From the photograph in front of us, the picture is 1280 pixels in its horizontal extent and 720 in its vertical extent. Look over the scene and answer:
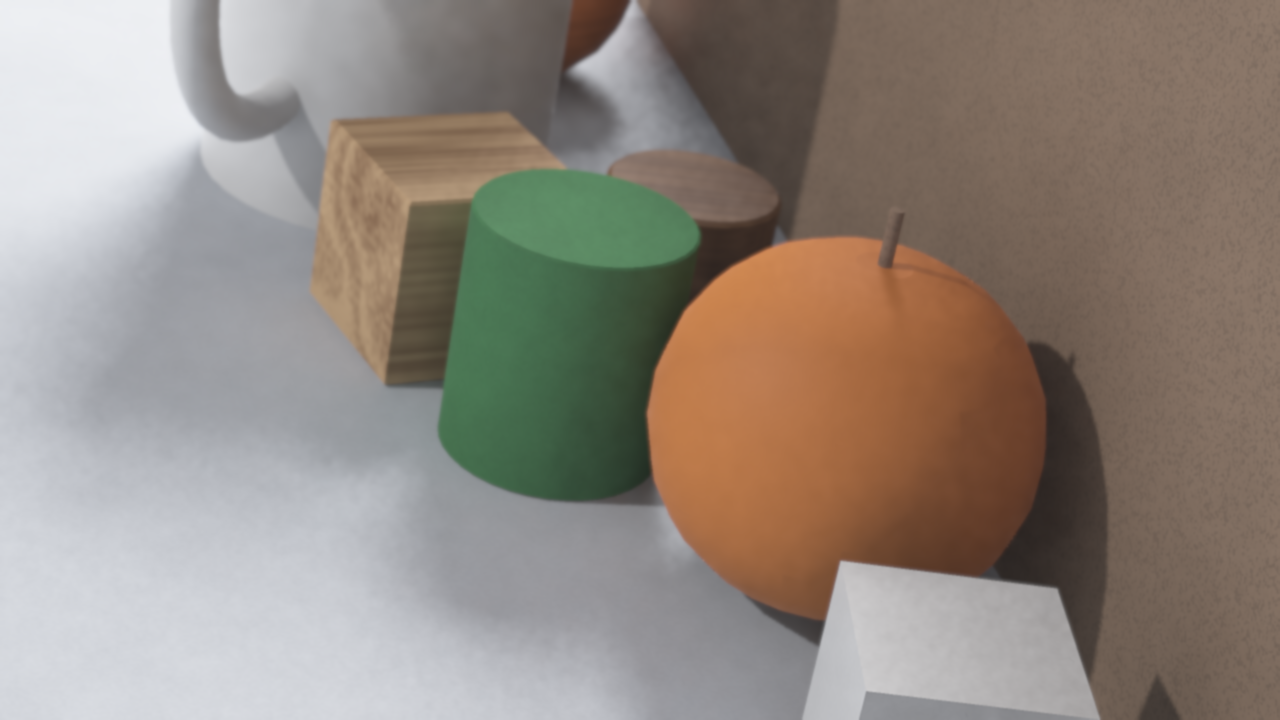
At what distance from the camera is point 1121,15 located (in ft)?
1.379

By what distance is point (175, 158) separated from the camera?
557 mm

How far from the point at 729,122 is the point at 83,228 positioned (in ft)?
0.560

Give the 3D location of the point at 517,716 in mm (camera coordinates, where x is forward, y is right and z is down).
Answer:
(395, -19, 56)

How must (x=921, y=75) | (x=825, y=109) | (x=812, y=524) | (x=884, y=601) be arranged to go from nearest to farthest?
(x=884, y=601)
(x=812, y=524)
(x=921, y=75)
(x=825, y=109)

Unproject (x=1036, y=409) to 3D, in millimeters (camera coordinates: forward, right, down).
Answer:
(417, 65, 8)

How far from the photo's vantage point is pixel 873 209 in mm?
524

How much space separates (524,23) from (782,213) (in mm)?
84

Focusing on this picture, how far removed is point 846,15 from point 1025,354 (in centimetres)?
14.4

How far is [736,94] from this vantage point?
2.012 feet

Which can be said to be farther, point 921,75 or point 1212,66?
point 921,75

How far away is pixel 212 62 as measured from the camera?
0.494 metres

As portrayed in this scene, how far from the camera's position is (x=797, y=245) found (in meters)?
0.426

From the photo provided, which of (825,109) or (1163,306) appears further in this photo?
(825,109)

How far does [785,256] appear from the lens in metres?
0.421

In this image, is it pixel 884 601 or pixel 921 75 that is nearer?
pixel 884 601

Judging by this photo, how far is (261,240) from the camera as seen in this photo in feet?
1.734

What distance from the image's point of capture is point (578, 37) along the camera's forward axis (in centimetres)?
61.1

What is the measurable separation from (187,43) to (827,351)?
0.159 meters

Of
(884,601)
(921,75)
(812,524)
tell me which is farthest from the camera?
(921,75)

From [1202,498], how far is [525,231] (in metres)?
0.127

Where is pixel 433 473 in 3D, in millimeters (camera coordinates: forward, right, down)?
(456, -37, 21)

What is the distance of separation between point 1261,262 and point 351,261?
0.188 m
